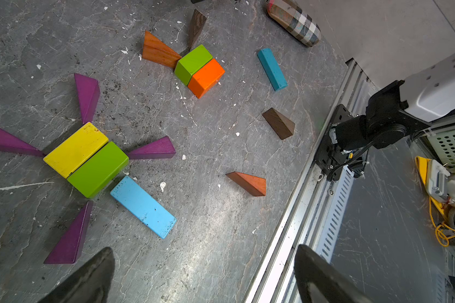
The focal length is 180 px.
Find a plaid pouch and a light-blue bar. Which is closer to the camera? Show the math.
Plaid pouch: at (293, 22), depth ≈ 44.2 cm
Light-blue bar: at (143, 205), depth ≈ 22.9 cm
Depths: 22.9 < 44.2
Answer: light-blue bar
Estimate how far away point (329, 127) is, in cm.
43.5
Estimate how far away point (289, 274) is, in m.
0.30
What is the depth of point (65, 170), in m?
0.20
